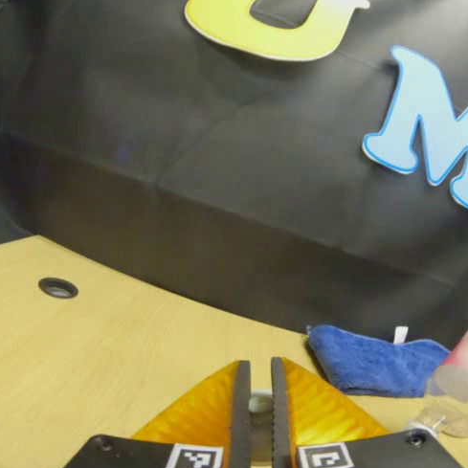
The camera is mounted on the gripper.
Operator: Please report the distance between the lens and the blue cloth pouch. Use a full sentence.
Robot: By my estimate, the blue cloth pouch is 0.394 metres from the camera.
